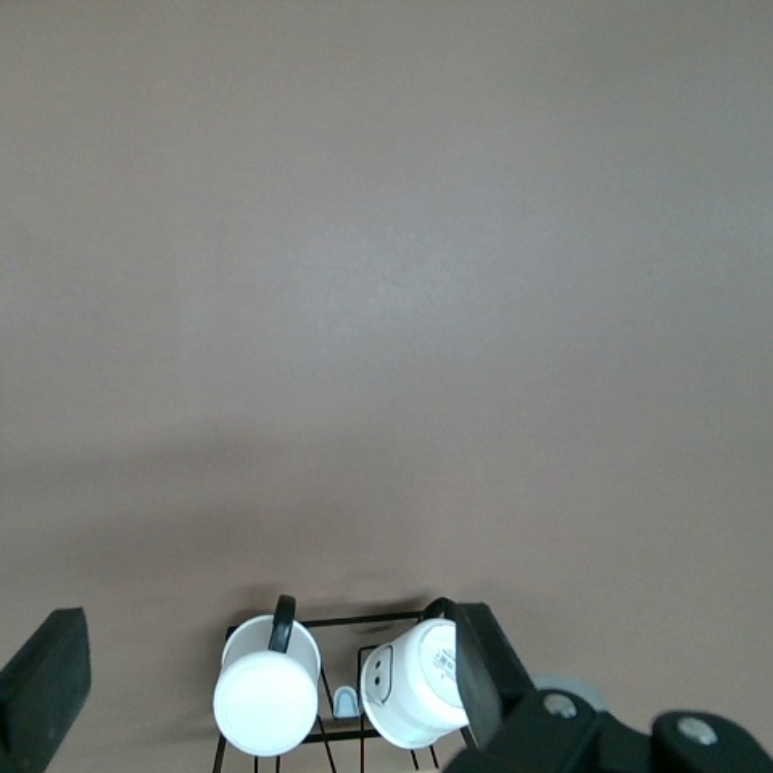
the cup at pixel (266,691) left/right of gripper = left
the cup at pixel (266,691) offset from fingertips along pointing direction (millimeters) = 311
